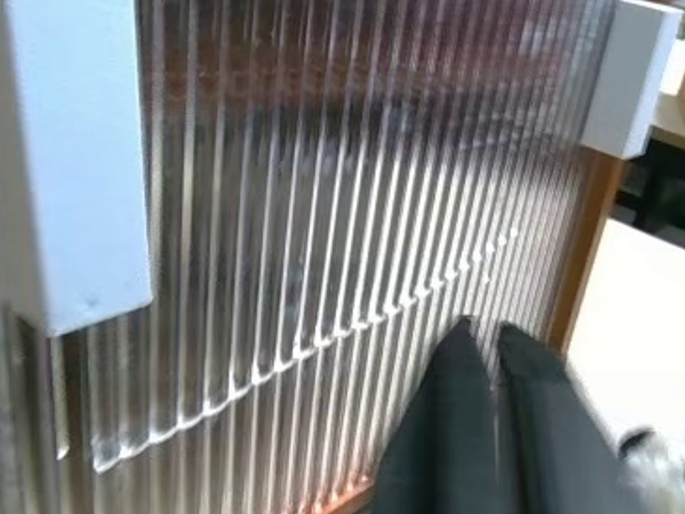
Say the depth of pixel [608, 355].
41.7 cm.
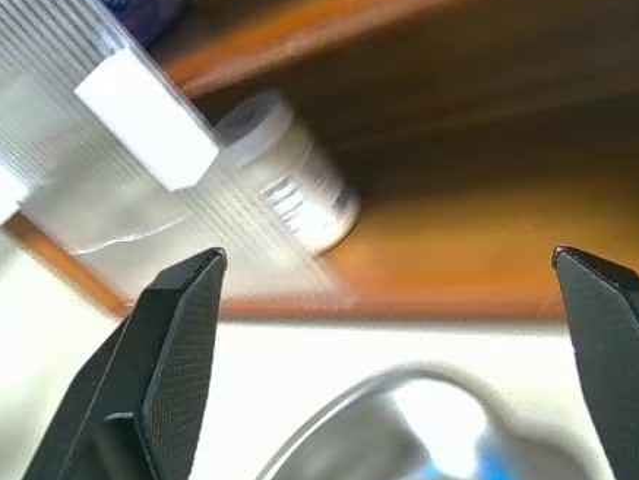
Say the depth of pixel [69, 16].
22.4 cm.
